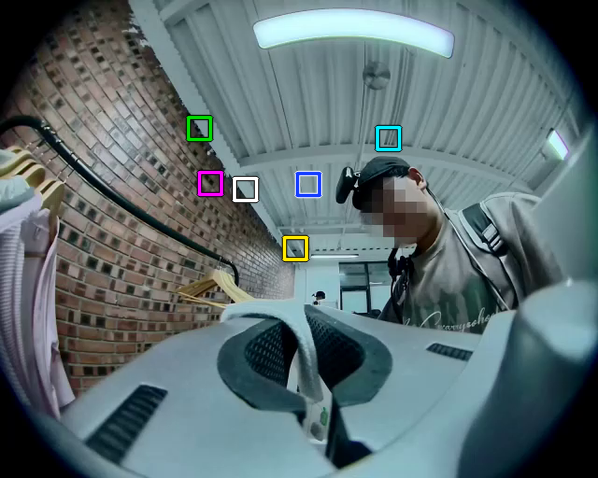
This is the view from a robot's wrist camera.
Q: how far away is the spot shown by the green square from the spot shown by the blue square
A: A string stretched from the spot shown by the blue square to the spot shown by the green square would measure 1.49 metres.
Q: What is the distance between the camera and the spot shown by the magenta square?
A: The distance from the camera to the spot shown by the magenta square is 1.01 metres.
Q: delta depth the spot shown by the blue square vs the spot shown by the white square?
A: The distance from the camera to the spot shown by the blue square minus the distance to the spot shown by the white square comes out to 0.40 metres.
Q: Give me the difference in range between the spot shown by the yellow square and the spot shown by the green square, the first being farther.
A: The depth gap between the spot shown by the green square and the farther spot shown by the yellow square is 3.11 metres.
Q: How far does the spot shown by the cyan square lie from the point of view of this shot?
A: In camera coordinates, the spot shown by the cyan square has a depth of 1.22 metres.
